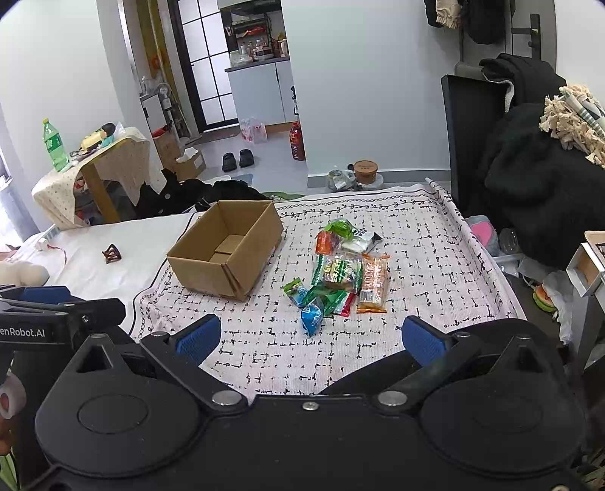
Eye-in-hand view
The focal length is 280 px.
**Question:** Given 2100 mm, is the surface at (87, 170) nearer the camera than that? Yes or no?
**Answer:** yes

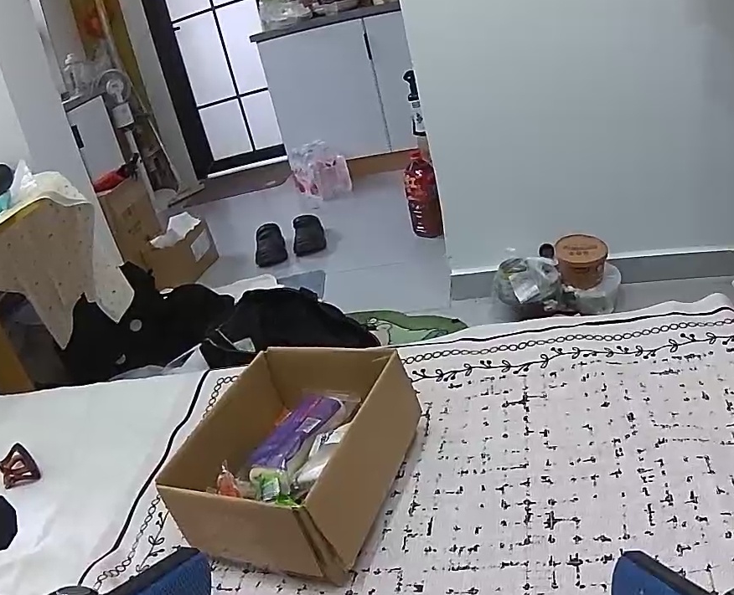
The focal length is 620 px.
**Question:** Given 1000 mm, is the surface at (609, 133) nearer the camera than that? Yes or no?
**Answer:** no

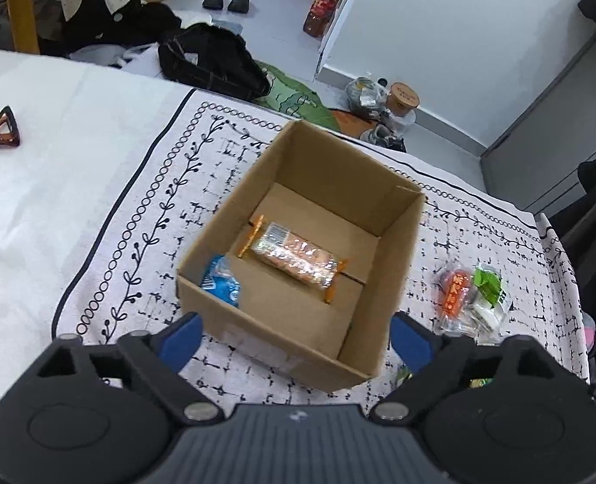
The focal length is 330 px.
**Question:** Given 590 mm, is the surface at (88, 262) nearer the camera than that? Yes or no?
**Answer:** yes

